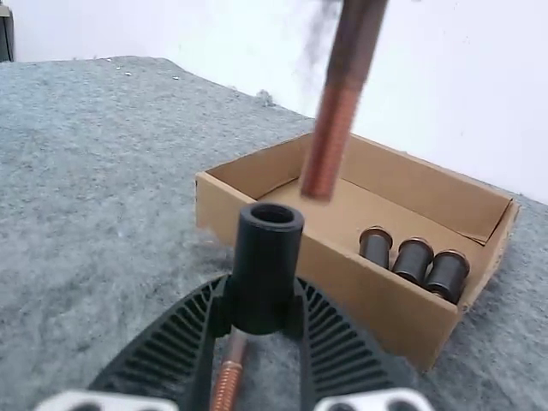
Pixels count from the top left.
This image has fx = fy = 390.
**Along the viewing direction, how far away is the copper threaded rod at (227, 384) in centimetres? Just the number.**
14.7

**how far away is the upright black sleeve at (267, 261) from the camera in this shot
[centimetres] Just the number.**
10.8

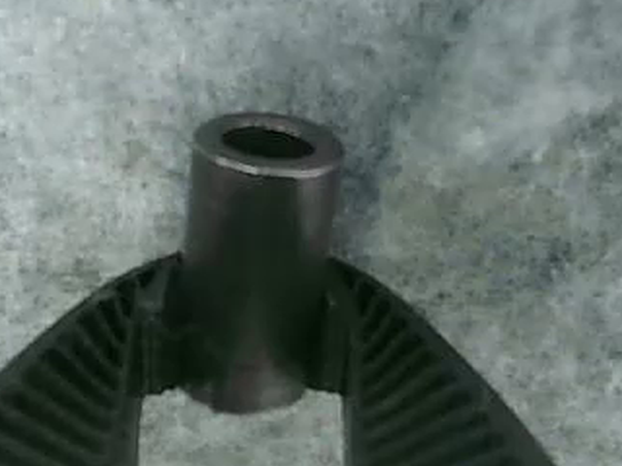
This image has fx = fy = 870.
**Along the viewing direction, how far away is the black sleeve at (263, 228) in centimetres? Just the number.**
10.1

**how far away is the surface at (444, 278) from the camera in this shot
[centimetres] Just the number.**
12.8

